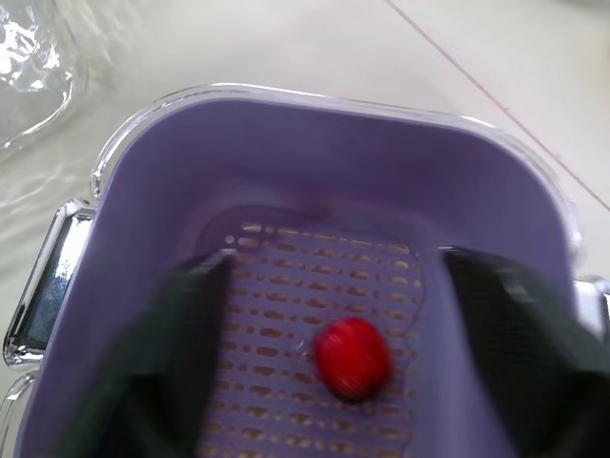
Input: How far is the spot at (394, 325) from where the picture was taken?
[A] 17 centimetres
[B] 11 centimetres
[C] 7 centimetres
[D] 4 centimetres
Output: A
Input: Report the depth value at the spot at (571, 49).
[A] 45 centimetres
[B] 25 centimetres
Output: B
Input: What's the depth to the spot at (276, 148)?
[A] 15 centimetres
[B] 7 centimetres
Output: A
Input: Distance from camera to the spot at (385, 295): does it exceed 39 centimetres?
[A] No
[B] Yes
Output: A
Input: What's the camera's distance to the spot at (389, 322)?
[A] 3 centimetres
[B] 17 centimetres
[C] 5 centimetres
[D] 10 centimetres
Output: B
